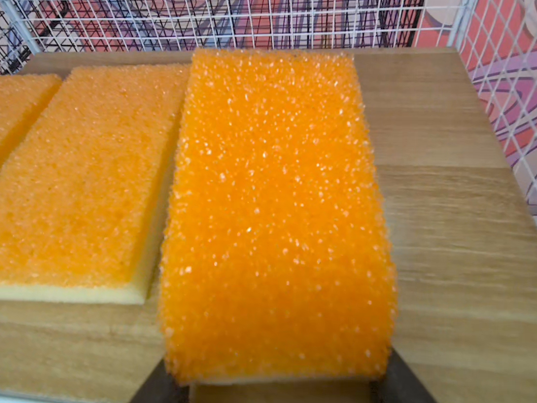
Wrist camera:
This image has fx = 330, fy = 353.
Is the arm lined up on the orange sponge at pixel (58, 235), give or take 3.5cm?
no
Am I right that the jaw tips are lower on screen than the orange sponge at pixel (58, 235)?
yes
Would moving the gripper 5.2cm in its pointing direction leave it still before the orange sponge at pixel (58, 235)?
no
